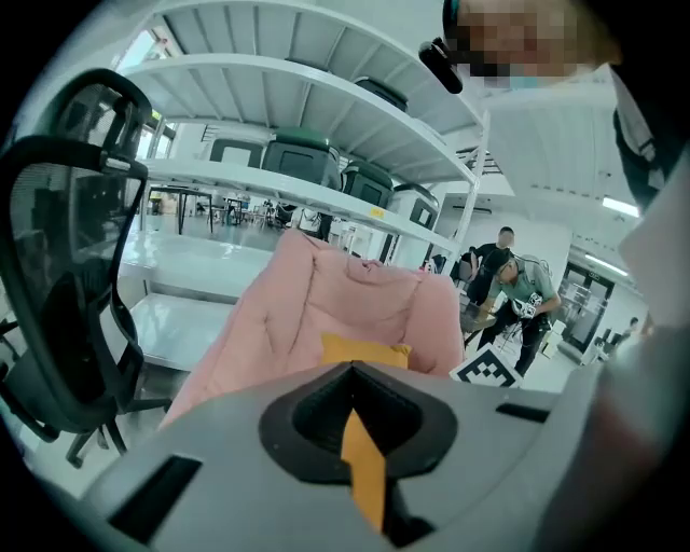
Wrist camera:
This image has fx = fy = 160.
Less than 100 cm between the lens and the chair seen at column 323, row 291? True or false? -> true
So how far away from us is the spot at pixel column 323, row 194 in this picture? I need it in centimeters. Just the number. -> 49.8
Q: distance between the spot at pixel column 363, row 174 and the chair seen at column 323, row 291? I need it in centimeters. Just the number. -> 58.7
